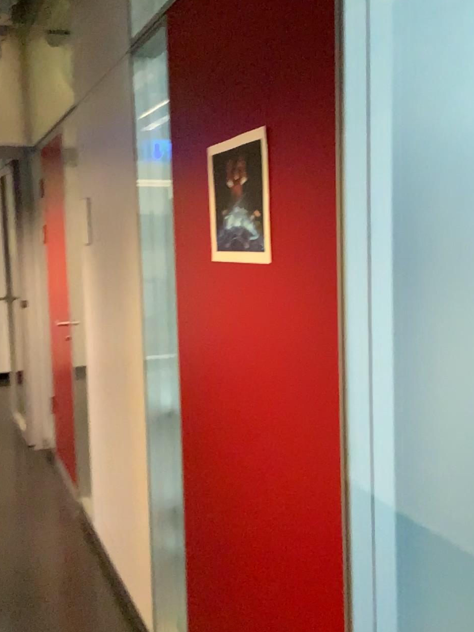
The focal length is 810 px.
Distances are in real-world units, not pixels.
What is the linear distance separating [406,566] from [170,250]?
5.02 feet

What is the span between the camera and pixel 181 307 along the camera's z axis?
2.24m

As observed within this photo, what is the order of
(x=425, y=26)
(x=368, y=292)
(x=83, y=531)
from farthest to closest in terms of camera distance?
(x=83, y=531) → (x=368, y=292) → (x=425, y=26)

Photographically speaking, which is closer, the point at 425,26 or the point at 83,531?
the point at 425,26

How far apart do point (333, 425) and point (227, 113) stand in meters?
0.76

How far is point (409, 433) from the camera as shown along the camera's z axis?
4.52ft

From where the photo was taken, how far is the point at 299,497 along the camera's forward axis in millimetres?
1591

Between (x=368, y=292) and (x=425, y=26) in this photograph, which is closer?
(x=425, y=26)

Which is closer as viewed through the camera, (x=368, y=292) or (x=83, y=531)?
(x=368, y=292)

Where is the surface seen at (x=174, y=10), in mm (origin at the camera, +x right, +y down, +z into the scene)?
(-165, -803, 2137)

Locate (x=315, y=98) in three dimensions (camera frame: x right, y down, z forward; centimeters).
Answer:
(14, -38, 142)

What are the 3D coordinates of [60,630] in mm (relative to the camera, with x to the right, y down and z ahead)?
(-684, 1219, 3178)

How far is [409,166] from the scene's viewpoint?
134cm

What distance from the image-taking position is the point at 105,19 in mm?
3357

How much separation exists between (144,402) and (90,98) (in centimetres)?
137

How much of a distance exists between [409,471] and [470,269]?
39 cm

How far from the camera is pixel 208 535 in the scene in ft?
7.19

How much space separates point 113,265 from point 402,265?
2.13 m

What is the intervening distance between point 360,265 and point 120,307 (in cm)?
200

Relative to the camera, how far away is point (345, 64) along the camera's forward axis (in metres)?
1.38

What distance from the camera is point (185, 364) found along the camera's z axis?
2.24 m

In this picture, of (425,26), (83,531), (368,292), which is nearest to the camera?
(425,26)

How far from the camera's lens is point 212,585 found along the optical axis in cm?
220
